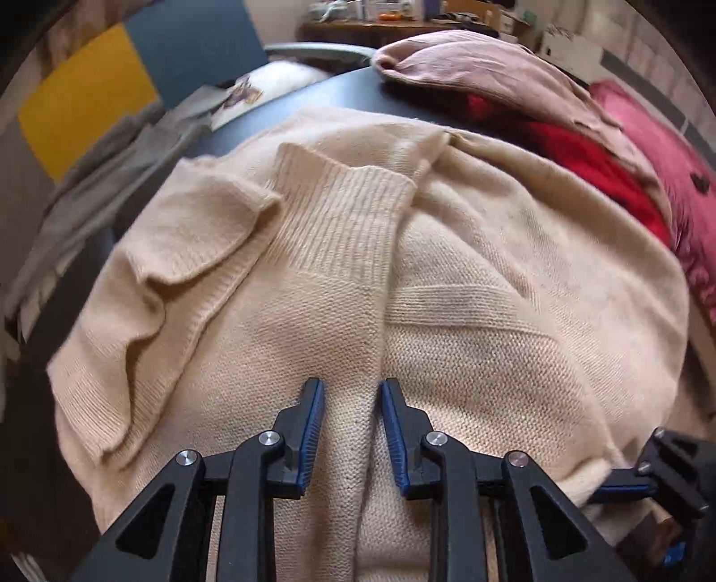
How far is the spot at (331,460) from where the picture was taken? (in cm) 8.9
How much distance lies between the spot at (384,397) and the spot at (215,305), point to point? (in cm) 8.9
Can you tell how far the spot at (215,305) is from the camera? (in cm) 12.4
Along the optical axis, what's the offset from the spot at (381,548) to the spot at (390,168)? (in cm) 7.6
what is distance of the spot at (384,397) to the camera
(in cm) 9.7
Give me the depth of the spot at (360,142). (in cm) 15.4
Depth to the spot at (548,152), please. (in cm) 18.5
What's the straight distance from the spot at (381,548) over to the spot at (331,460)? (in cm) 4.0
